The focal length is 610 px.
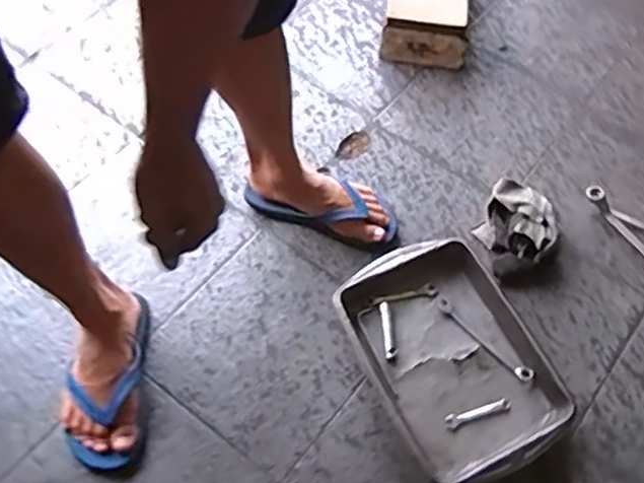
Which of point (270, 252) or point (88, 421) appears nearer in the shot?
point (88, 421)

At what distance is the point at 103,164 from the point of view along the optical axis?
1.121 m

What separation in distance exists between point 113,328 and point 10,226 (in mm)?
208

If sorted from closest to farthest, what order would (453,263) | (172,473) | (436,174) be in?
1. (172,473)
2. (453,263)
3. (436,174)

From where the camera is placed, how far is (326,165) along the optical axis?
1.099 metres

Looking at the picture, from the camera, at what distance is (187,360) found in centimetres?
92.8

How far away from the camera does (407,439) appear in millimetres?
823

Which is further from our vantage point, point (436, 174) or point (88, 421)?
point (436, 174)

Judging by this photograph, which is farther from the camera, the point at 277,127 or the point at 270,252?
the point at 270,252

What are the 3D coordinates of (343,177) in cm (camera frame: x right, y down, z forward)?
(4.4, -11.2, 108.4)

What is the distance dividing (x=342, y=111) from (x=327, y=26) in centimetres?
22.6

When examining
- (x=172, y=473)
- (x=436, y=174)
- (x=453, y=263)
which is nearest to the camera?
(x=172, y=473)

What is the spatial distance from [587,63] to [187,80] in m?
0.991

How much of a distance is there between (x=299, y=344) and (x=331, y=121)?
44.0 centimetres

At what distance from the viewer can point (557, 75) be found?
1.193 metres

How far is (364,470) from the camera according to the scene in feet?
2.746

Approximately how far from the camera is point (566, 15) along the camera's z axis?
128.1 centimetres

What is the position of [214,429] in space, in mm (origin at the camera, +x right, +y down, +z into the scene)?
(-149, 271, 880)

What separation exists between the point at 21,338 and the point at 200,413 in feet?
0.946

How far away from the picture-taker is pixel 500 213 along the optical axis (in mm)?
989

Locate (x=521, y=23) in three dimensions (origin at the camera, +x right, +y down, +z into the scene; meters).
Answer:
(0.428, -0.459, 1.267)

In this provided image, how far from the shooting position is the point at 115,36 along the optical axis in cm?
127.0

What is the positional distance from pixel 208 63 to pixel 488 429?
0.650 m
